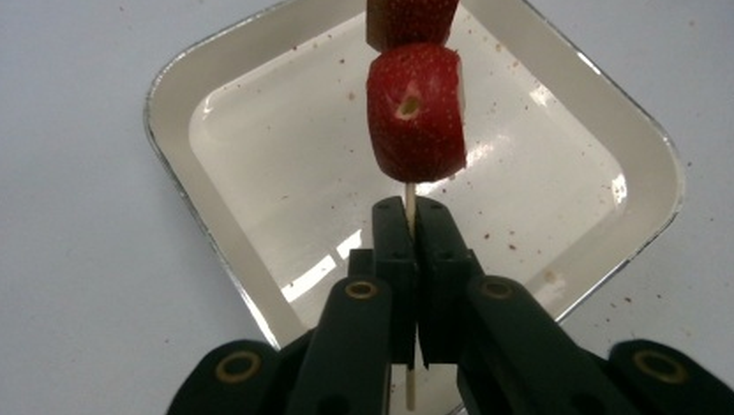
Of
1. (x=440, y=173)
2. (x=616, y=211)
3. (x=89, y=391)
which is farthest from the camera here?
(x=616, y=211)

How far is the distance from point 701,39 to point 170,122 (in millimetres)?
235

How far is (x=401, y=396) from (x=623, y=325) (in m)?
0.083

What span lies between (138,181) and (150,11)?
82mm

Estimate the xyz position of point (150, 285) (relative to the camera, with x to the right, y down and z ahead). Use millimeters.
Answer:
(-73, 26, 129)

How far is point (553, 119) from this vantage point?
0.155 metres

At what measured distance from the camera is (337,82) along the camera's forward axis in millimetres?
155

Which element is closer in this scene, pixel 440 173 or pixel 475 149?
pixel 440 173

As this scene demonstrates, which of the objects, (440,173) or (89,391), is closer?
(440,173)

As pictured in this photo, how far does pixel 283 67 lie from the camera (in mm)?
157

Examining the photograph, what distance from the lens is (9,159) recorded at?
142 millimetres

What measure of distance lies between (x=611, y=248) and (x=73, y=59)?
0.221 metres

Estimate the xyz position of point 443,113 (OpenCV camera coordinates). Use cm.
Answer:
(1.5, -1.9, 7.7)

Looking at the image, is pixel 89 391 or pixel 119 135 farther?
pixel 119 135

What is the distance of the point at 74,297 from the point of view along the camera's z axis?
4.98 inches

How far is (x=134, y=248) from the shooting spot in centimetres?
13.3

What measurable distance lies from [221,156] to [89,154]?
5.1cm

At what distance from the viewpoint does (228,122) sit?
5.82 inches

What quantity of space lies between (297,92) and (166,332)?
9.9 centimetres

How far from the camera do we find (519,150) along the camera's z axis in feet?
0.489

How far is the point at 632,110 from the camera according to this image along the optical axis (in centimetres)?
14.0

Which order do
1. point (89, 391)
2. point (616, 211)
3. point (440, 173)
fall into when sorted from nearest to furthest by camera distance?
point (440, 173), point (89, 391), point (616, 211)

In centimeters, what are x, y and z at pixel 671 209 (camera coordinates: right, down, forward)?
(10.2, 0.1, 12.7)
